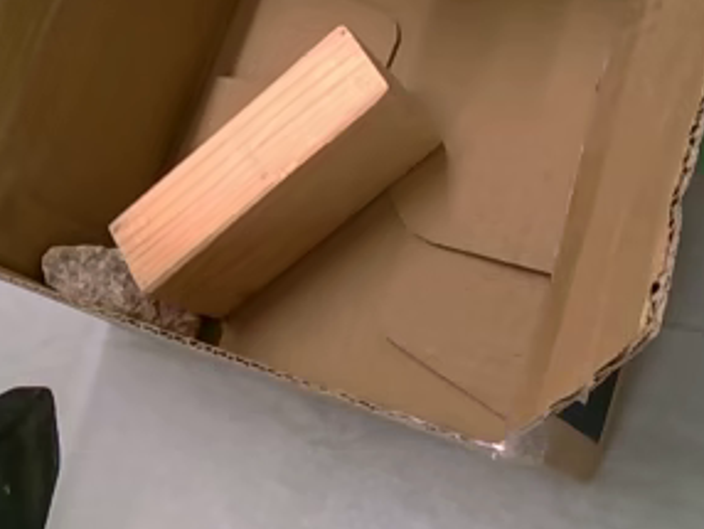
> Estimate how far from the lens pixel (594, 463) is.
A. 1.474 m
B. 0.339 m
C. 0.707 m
B
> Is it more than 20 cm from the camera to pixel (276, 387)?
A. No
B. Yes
B
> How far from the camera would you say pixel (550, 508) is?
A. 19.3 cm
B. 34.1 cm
B
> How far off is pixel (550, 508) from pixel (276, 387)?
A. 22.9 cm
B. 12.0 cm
B
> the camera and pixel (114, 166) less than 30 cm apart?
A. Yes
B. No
B
